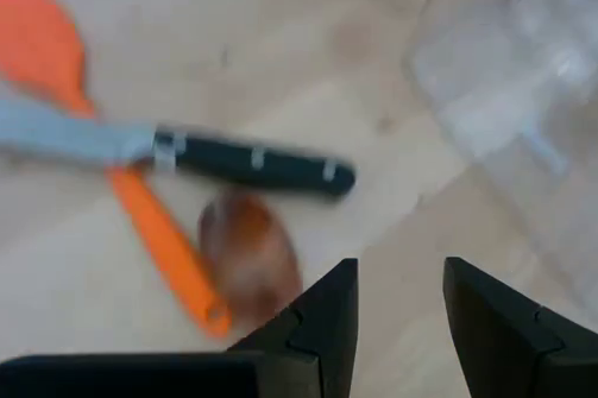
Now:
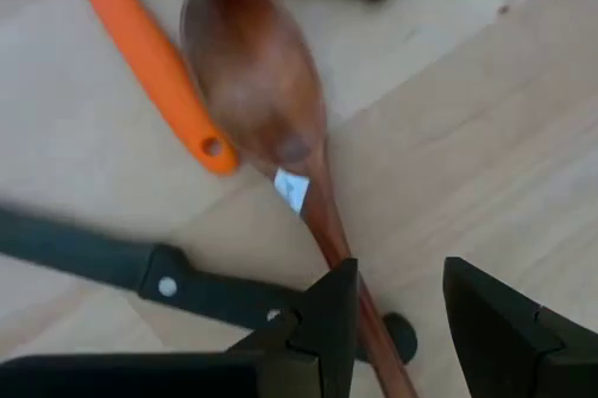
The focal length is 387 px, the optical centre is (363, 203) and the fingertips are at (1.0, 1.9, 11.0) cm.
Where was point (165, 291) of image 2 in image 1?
out of view
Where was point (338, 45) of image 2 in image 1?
[307, 231]
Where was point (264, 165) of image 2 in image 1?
[255, 323]
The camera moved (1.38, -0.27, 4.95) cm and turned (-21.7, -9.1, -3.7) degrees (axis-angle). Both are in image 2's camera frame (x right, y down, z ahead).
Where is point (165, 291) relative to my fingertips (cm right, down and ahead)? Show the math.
Same point in image 1: out of view, so can't triangulate
Estimated depth: about 13.6 cm
Right of the camera = (x - centre x) * depth / focal length = (165 - 363) * 13.6 / 387 = -7.0 cm
Down from the camera = (y - centre y) * depth / focal length = (291 - 203) * 13.6 / 387 = 3.1 cm
Offset = (right, down, depth) - fingertips = (-7.0, 3.1, 13.6) - (1.0, 1.9, 11.0) = (-8.0, 1.2, 2.6) cm
Between the fingers? no
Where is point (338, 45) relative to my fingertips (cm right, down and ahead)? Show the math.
Same point in image 1: (307, 231)
Lens distortion: small
With the camera's turn undone = (307, 231) rotated by (21.7, 9.1, 3.7) degrees = (372, 79)
Parallax in x = 372 - 338 = 34 px
Pixels from centre = 372 - 363 = 9 px
Depth = (focal length * move right - pixels from centre * move ahead) / parallax = (387 * 1.38 - 9 * 4.95) / 34 = (534.06 - 44.55) / 34 = 489.51 / 34 = 14.4 cm
Right of the camera = (x - centre x) * depth / focal length = (338 - 363) * 14.4 / 387 = -0.9 cm
Down from the camera = (y - centre y) * depth / focal length = (45 - 203) * 14.4 / 387 = -5.9 cm
Offset = (right, down, depth) - fingertips = (-0.9, -5.9, 14.4) - (1.0, 1.9, 11.0) = (-1.9, -7.8, 3.4) cm
Between the fingers? no
